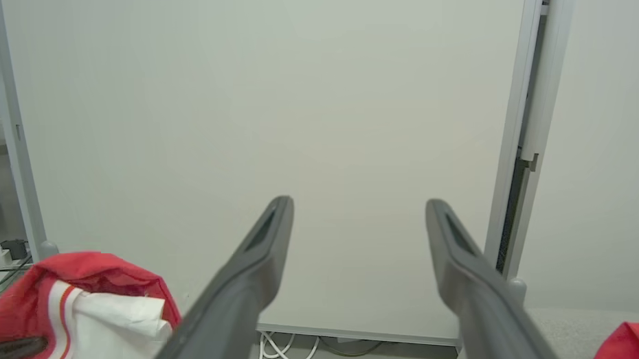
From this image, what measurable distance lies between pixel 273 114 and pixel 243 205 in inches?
7.75

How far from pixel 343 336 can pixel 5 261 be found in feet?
3.775

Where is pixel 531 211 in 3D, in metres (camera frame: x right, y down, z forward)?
(0.406, 0.062, 0.597)

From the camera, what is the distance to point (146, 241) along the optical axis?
774 millimetres

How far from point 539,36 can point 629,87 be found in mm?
178

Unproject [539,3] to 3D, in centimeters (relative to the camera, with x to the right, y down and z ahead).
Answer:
(35.7, -29.0, 50.8)

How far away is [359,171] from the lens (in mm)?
641

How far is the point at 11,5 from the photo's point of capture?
2.256 ft

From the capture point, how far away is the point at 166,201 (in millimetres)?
737

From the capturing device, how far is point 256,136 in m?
0.661

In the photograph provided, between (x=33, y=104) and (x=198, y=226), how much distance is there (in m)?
0.410

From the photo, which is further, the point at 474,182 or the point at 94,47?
the point at 94,47

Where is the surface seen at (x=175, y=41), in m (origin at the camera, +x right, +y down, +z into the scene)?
(-0.257, -0.248, 0.643)

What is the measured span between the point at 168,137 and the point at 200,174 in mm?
93

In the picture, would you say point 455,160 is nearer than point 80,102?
Yes

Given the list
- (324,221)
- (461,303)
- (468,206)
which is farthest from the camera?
(324,221)

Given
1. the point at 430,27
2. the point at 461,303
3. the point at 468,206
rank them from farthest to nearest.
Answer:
the point at 468,206
the point at 430,27
the point at 461,303

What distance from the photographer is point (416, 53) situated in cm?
56.6

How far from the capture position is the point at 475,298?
69 millimetres

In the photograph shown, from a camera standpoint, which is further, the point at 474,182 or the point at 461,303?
the point at 474,182

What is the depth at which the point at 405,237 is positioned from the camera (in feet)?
2.163

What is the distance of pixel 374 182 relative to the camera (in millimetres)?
641

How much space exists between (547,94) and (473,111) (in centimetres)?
13.0
